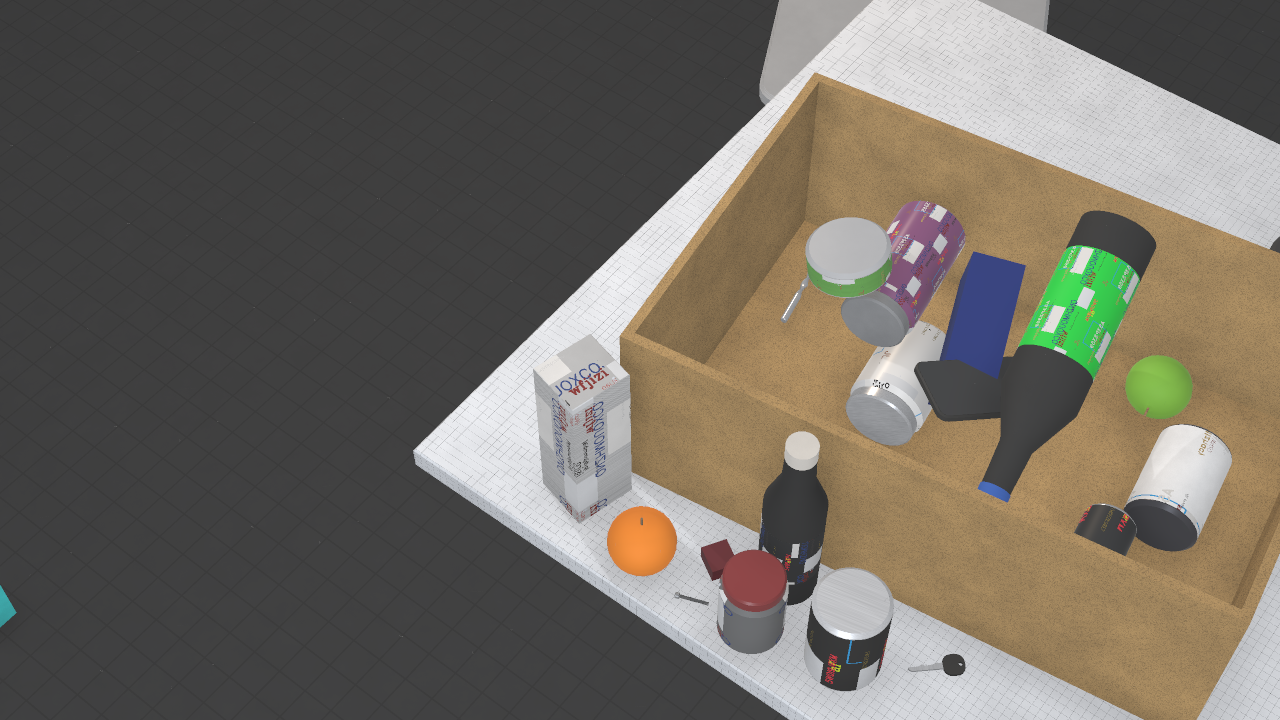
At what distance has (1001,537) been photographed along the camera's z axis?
155.1cm

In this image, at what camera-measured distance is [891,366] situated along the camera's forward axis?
178.7 centimetres

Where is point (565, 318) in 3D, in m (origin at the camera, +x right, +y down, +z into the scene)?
(-0.081, -0.045, 1.931)

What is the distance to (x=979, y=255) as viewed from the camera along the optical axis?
1746 mm

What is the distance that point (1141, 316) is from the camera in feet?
6.032

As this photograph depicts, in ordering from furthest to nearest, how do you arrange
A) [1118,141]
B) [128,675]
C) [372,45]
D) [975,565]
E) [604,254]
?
[372,45] → [604,254] → [128,675] → [1118,141] → [975,565]

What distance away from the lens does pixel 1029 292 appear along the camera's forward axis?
1901mm

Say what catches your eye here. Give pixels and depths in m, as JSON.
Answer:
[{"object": "can", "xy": [849, 257], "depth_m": 1.750}]

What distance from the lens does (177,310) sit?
3.140 metres

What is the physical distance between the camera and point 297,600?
2.789 metres

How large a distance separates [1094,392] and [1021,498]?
161 mm

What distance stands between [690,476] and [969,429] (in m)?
0.305

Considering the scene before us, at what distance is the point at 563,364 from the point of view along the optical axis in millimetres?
1648

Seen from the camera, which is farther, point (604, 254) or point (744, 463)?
point (604, 254)

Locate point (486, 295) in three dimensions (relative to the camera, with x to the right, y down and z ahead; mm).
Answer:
(-273, -115, 3157)

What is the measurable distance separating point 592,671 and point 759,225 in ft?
3.516

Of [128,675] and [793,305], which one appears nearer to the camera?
[793,305]

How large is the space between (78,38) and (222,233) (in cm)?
63.3
